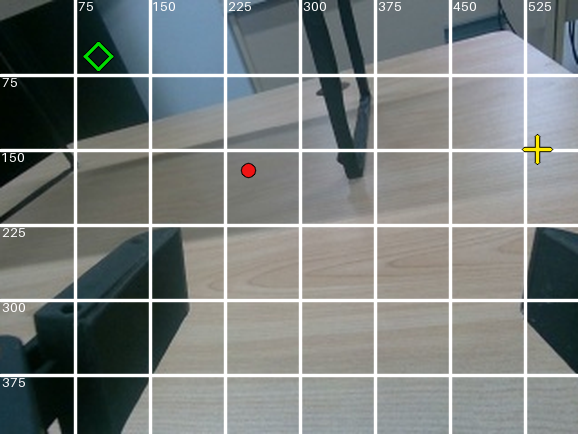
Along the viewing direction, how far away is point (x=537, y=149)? The estimated depth of point (x=537, y=149) from the camera is 9.2 in.
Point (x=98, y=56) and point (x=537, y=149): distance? Measured point to point, point (x=98, y=56) and point (x=537, y=149) are 69.3 in apart.
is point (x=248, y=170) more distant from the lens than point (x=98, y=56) no
